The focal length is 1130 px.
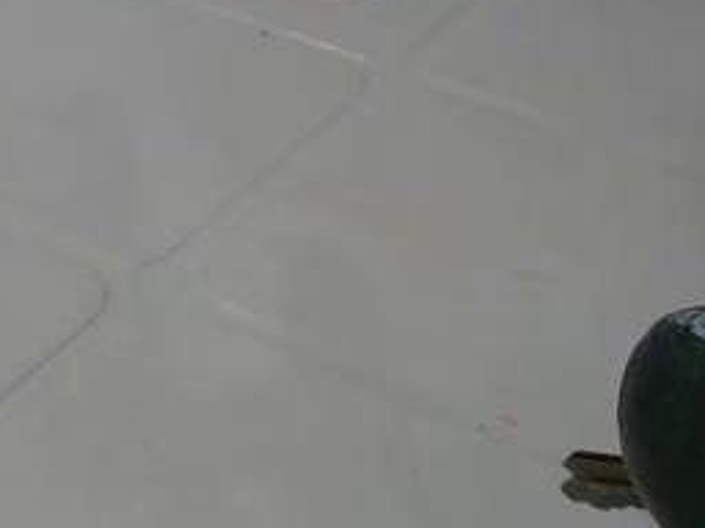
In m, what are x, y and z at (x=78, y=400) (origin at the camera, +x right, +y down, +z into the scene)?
(-0.047, 0.023, 0.188)

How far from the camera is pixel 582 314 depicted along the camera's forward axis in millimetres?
232

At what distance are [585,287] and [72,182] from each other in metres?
0.109

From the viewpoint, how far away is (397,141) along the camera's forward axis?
268 mm

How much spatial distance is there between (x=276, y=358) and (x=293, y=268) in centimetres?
2.7

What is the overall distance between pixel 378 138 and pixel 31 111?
8.1cm

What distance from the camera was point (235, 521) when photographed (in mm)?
176

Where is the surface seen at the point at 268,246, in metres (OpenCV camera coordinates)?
(-0.018, -0.004, 0.230)

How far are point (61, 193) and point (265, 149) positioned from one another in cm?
5.0

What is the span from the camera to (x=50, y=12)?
0.932 ft

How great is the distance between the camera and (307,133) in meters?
0.264

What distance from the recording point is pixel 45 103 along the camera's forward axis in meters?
0.252

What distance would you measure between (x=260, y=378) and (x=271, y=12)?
5.43 inches

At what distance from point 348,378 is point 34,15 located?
140 millimetres

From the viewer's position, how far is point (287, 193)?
0.802 feet

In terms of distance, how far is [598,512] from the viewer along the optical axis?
0.194m

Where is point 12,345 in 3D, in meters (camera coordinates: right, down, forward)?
(-0.061, 0.015, 0.195)

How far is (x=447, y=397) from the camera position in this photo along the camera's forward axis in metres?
0.207
